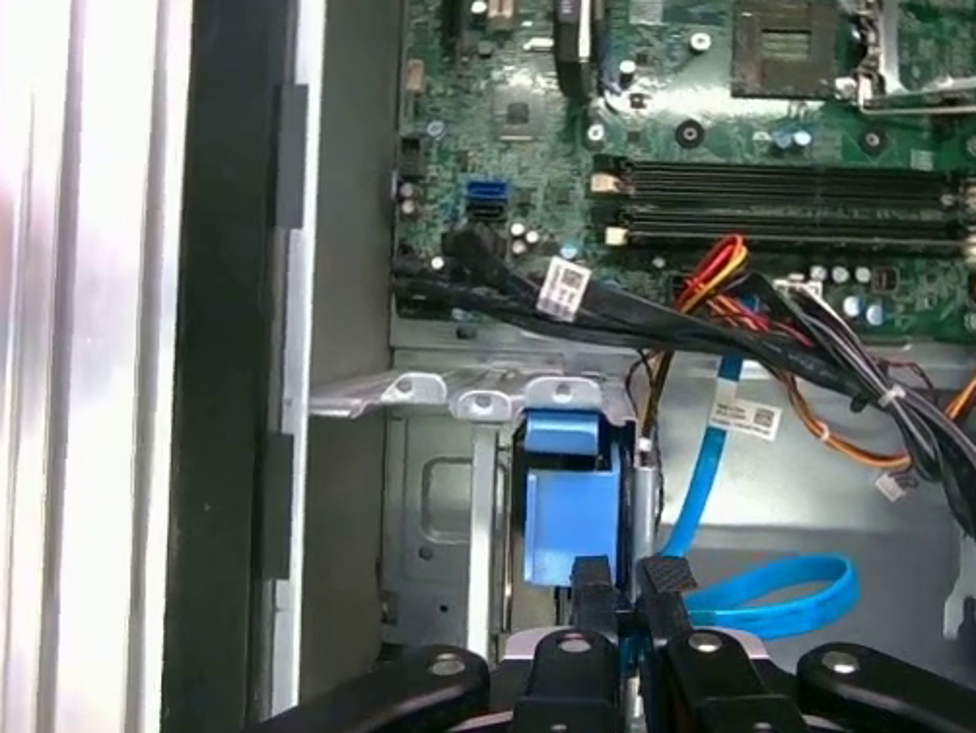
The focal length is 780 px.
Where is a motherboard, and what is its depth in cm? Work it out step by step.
Position in the image: (739, 35)
Edges: (403, 70), (961, 82)
Apparent size = sqrt((961 - 403)**2 + (82 - 70)**2) = 558 px
Real size ~ 22.3 cm
Distance = focal length * real size / apparent size = 780 * 22.3 / 558 = 31.2 cm
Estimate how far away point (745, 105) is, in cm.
31.9
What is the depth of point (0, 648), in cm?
34.0
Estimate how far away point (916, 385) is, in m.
0.29
